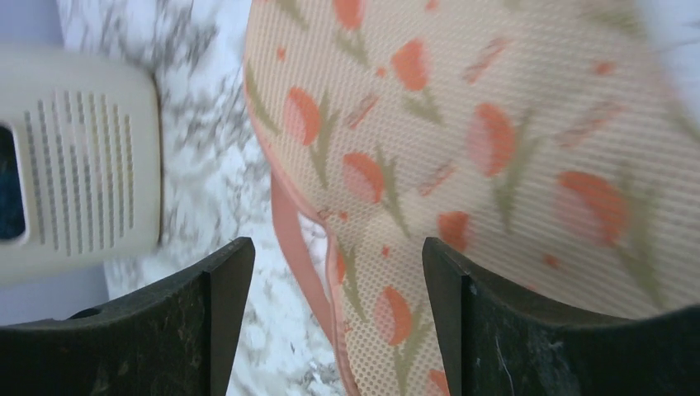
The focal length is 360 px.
Along the camera's viewing axis, point (621, 226) is 0.12 m out.
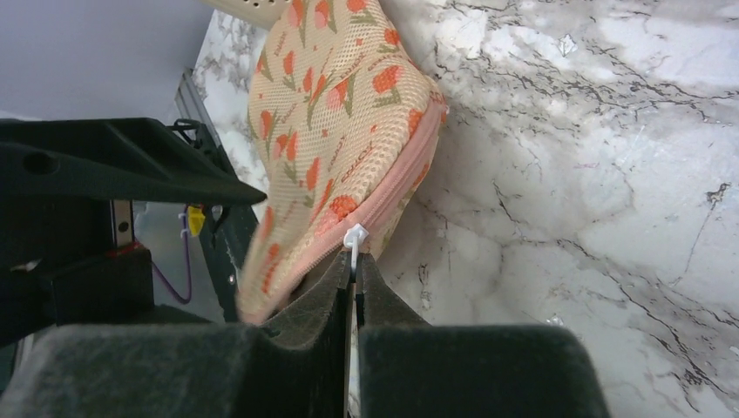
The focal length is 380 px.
Along the camera's viewing axis, point (349, 204) is 0.15 m out.
